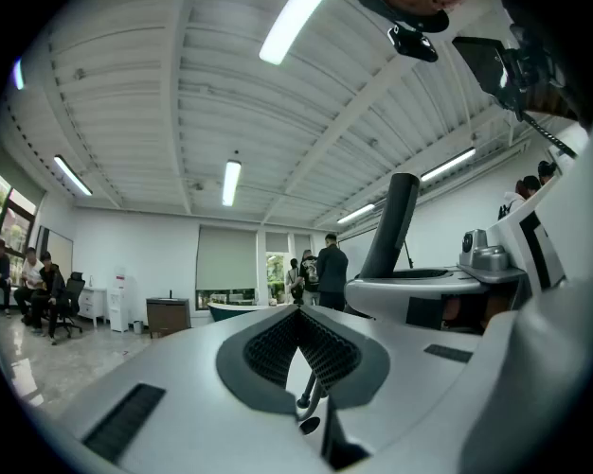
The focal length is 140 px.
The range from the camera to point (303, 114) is 1363mm.
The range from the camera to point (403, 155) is 1975mm.
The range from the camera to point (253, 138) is 1615mm.
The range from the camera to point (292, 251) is 4239mm.
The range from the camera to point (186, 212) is 2812mm.
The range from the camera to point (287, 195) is 2680mm.
